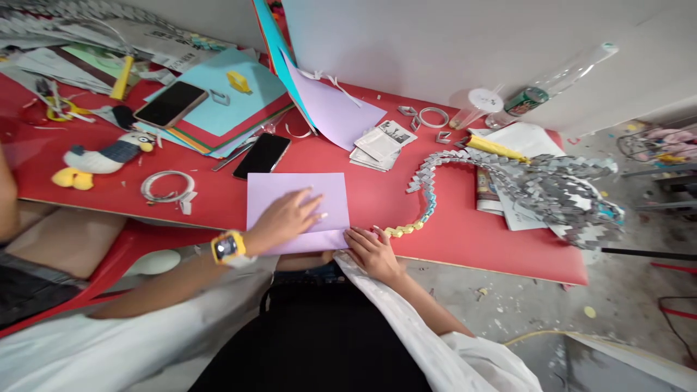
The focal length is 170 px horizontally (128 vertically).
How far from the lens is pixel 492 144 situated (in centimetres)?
44.6

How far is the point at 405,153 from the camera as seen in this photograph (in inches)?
17.57

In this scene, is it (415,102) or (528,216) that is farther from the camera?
(415,102)

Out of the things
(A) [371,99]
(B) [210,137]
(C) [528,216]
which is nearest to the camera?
(B) [210,137]

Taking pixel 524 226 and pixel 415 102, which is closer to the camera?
pixel 524 226

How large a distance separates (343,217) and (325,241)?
0.260 ft

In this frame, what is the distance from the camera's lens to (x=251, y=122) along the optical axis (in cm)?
41.6

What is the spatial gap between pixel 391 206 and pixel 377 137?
0.244 m

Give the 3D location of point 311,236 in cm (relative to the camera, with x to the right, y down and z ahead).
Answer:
(-7.8, 9.9, 32.7)

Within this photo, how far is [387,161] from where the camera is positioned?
433mm

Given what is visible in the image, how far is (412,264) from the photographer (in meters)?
1.008

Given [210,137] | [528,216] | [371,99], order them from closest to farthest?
[210,137]
[528,216]
[371,99]

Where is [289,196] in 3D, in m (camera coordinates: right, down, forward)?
(-0.107, -0.001, 0.289)

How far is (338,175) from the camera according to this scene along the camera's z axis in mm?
407

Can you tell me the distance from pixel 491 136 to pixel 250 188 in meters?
0.652

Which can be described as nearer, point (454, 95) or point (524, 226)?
point (524, 226)

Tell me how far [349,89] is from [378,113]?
0.458 feet

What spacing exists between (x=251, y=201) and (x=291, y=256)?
0.223 metres

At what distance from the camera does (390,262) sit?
32.8 centimetres

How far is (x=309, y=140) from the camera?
0.430 m

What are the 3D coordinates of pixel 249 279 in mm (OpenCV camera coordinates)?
(-250, 266, 416)

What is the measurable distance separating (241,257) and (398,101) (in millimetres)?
623

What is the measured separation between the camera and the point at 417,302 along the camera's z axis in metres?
0.311
